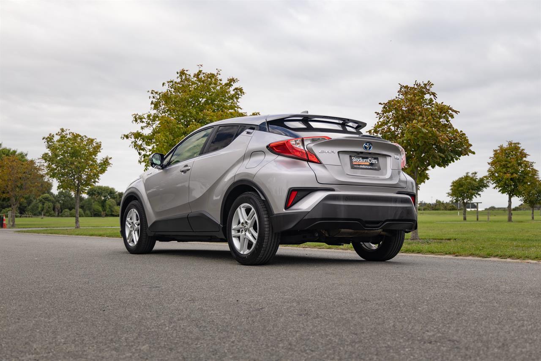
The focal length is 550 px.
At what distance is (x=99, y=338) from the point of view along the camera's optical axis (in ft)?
10.1

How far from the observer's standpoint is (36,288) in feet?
16.1

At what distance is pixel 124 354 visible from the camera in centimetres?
276

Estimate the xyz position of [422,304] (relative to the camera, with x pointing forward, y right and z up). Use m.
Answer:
(3.88, 1.08, -0.88)

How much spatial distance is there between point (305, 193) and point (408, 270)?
143cm

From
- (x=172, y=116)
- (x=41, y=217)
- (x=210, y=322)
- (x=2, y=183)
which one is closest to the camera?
(x=210, y=322)

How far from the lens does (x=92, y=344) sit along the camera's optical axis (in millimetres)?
2957

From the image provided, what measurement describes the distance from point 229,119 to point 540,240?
981 centimetres

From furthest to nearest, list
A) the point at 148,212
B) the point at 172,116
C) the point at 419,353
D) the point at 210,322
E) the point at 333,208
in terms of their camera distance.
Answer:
the point at 172,116, the point at 148,212, the point at 333,208, the point at 210,322, the point at 419,353

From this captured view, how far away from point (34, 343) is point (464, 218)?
50.6m

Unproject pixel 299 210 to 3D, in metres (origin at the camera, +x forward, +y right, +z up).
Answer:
(5.90, 0.31, -0.32)

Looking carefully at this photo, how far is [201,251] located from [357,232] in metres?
4.11

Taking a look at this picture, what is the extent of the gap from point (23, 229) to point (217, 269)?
27968 millimetres

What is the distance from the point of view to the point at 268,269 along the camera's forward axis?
605cm

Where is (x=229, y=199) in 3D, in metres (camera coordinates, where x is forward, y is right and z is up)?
(6.84, -0.51, -0.24)

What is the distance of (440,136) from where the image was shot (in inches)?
523

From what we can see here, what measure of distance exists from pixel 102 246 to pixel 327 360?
9710 millimetres

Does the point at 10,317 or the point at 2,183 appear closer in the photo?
the point at 10,317

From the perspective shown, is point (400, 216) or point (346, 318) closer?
point (346, 318)

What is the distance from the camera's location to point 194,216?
7.43 meters

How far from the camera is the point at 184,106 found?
23.5 metres

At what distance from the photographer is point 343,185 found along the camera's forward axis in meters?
6.11

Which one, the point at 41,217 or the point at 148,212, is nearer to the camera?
the point at 148,212
